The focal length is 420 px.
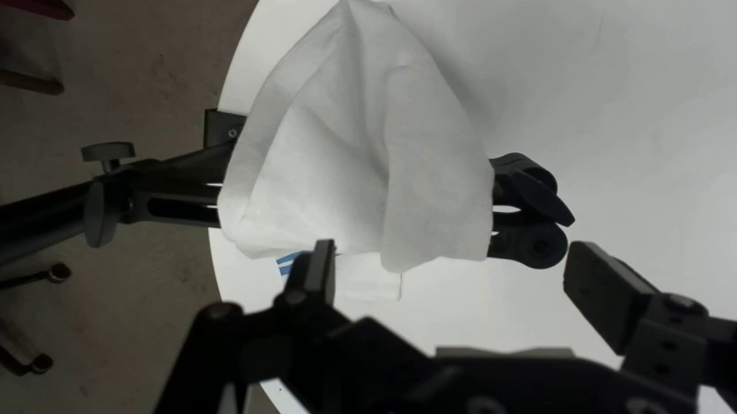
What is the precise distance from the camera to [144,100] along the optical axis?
1259 millimetres

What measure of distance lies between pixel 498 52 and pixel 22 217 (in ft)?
1.290

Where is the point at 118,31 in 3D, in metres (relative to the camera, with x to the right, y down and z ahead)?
(-0.720, -0.510, 1.217)

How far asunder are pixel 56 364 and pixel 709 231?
78.62 inches

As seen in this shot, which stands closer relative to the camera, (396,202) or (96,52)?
(396,202)

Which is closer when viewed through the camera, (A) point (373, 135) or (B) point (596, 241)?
(A) point (373, 135)

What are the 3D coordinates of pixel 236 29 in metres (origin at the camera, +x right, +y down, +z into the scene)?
(-0.362, -0.490, 1.153)

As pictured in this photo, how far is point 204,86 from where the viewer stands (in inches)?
47.73

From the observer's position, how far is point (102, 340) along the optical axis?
1.525m

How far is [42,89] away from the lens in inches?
49.81

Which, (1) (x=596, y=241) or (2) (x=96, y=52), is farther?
(2) (x=96, y=52)

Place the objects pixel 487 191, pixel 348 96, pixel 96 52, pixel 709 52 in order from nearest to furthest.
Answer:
pixel 487 191, pixel 348 96, pixel 709 52, pixel 96 52

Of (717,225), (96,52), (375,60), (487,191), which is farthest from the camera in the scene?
(96,52)

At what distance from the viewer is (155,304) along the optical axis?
56.72 inches

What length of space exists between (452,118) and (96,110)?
1407 millimetres

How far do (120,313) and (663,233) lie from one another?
1.605 metres

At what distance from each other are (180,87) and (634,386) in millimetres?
1350

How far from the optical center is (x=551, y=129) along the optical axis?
425 mm

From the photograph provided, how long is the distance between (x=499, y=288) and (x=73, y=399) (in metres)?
1.836

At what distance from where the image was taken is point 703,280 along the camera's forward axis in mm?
443

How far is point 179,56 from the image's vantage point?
3.942 feet

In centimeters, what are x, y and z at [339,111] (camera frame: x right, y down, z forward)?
(-1.6, -5.2, 22.8)

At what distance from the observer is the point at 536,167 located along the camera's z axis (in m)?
0.224
